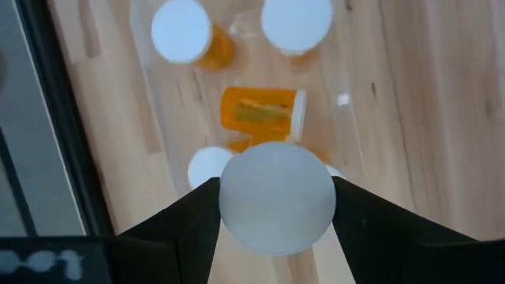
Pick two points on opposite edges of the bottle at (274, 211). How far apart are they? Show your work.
True span ≈ 4.5 cm
Edges: (268, 254), (285, 142)
Apparent span = √((285 - 268)² + (254 - 142)²) = 113 px
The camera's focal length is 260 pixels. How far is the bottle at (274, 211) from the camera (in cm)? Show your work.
Depth = focal length × true span / apparent span = 260 × 4.5 / 113 = 10.4 cm
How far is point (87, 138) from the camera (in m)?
0.291
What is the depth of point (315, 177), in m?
0.099
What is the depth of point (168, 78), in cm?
26.1
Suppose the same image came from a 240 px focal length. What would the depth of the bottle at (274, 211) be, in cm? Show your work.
Depth = focal length × true span / apparent span = 240 × 4.5 / 113 = 9.6 cm
